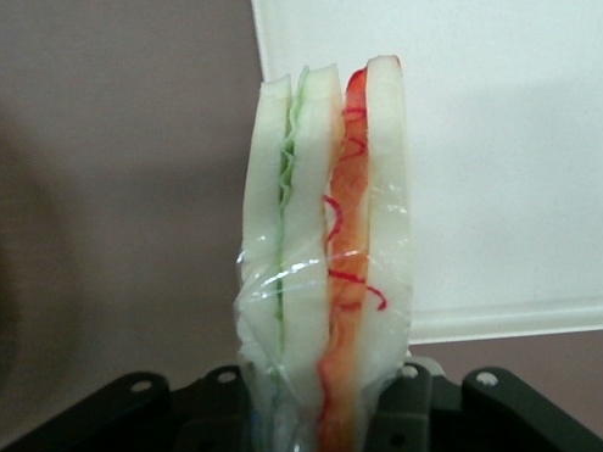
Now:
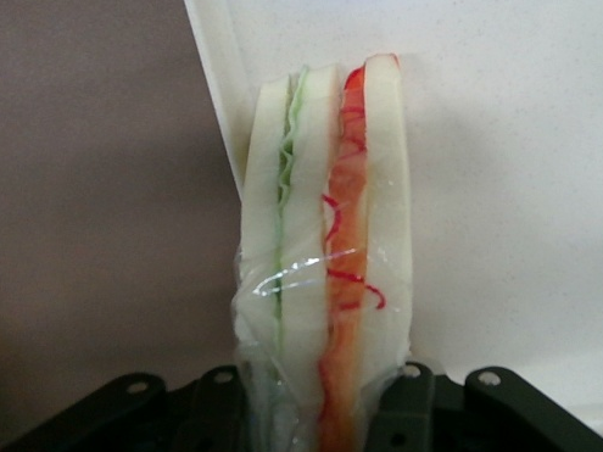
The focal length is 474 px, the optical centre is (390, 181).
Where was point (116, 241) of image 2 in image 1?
[185, 174]
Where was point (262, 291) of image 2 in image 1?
moved
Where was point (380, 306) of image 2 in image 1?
moved
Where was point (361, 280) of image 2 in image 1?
moved
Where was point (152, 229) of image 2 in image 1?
[212, 167]
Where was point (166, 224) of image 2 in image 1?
[222, 164]
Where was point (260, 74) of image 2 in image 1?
[298, 72]
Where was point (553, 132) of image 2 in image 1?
[474, 124]
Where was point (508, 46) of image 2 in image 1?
[450, 70]
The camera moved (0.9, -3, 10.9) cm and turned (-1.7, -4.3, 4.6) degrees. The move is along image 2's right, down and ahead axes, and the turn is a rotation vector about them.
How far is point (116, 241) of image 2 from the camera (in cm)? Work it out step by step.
Match in image 1: (185, 174)
Lens distortion: small
With the camera's turn undone = (185, 174) rotated by (1.7, 4.3, -4.6) degrees = (225, 175)
Disparity in x = 225 - 116 = 109 px
Pixels from centre = 225 - 390 = -165 px
Depth = (focal length × move right - pixels from centre × move ahead) / disparity = (474 × 0.9 - (-165) × 10.9) / 109 = (426.6 - (-1798.5)) / 109 = 2225.1 / 109 = 20.4 cm
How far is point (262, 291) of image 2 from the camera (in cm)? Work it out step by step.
Match in image 1: it moved, so can't triangulate
Estimated depth ≈ 10.7 cm
